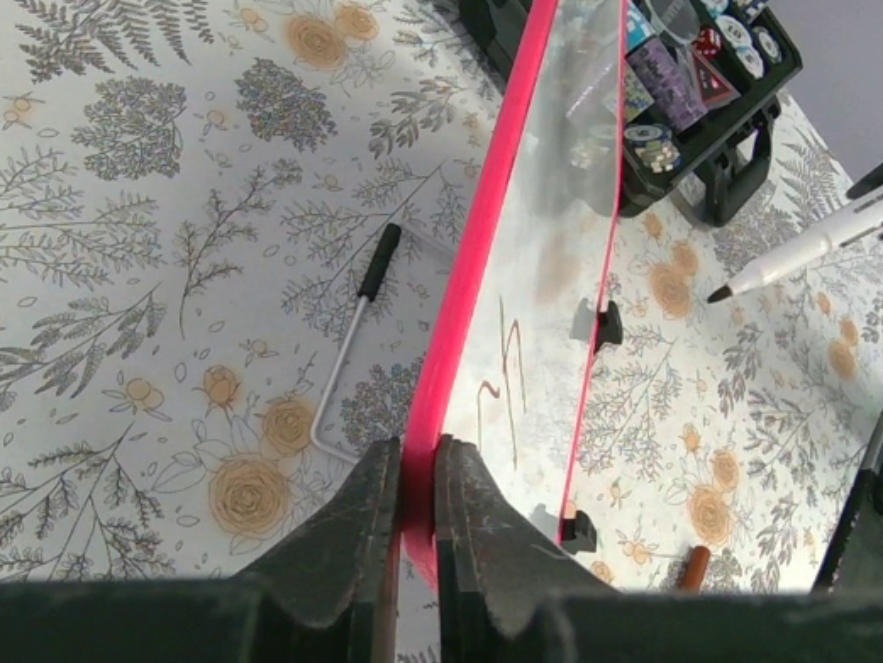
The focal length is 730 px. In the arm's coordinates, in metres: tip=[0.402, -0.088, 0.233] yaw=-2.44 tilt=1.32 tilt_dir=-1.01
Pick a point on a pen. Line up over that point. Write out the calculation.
Pen: at (865, 216)
Where the gripper would land: (194, 577)
Gap right in the picture ~ 0.112 m
Gap up in the picture ~ 0.073 m
Picture right, in the arm's axes = (cos(yaw), sin(yaw)) = (cos(-2.44), sin(-2.44)) = (-0.764, -0.645)
Picture up, in the arm's axes = (-sin(yaw), cos(yaw)) = (0.645, -0.764)
Move = gap right * picture right + gap up * picture up = 0.112 * (-0.764, -0.645) + 0.073 * (0.645, -0.764) = (-0.038, -0.128) m
Target = tip + move = (0.402, -0.088) + (-0.038, -0.128) = (0.364, -0.216) m
Distance to move = sqrt((-0.038)**2 + (-0.128)**2) = 0.134 m
Already lined up (within 0.02 m)? 0.134 >= 0.02, so no
